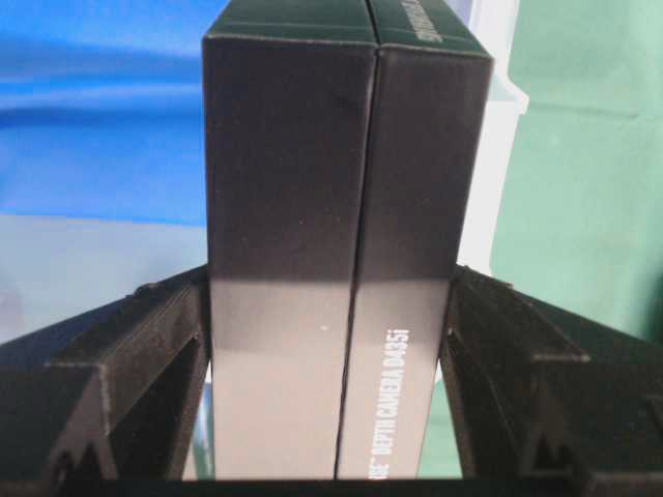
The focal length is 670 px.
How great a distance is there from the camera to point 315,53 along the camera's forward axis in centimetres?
10.1

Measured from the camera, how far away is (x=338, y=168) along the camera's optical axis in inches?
4.39

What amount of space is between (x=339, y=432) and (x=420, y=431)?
0.062 feet

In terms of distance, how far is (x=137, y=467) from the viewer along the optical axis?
0.12 m

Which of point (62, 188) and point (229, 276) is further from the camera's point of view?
point (62, 188)

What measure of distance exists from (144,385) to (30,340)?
0.061ft

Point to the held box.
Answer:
(342, 260)

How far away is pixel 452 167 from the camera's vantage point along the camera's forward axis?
4.46 inches

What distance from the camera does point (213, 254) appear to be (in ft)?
0.40

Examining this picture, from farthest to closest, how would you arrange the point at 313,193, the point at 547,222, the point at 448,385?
1. the point at 547,222
2. the point at 448,385
3. the point at 313,193

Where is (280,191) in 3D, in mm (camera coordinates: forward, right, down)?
(114, -8, -11)

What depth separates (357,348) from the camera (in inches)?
5.31

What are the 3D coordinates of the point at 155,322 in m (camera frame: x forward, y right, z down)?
(0.113, -0.029, 0.011)

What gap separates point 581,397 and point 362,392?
0.07 metres

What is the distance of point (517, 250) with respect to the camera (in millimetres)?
454

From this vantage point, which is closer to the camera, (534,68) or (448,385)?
(448,385)

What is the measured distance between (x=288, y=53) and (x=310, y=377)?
2.61 inches

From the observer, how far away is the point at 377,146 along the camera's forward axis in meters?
0.11
